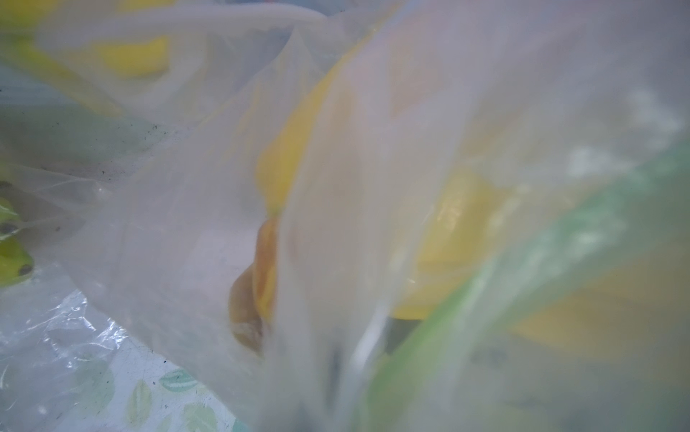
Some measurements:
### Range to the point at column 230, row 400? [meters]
0.234 m

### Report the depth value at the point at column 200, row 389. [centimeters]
23.6 cm

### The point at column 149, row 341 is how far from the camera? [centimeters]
22.5 cm

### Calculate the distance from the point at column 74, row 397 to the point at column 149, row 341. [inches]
2.4 in

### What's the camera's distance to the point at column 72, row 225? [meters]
0.211 m

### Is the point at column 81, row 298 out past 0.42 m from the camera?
no

